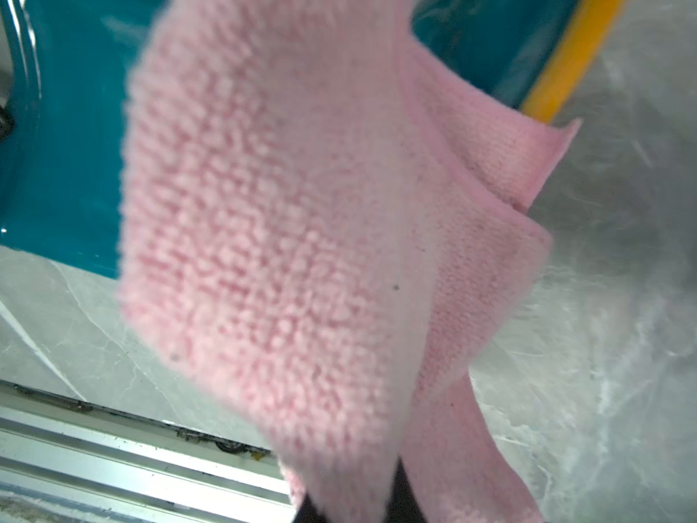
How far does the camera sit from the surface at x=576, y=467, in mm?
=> 210 mm.
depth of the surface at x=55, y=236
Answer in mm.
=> 172 mm.
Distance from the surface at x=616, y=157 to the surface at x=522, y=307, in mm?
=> Looks like 99 mm.
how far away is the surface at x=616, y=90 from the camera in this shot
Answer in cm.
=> 16.9 cm.
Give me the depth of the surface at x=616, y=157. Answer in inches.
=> Roughly 6.9 in from the viewpoint.
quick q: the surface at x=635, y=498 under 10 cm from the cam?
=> no
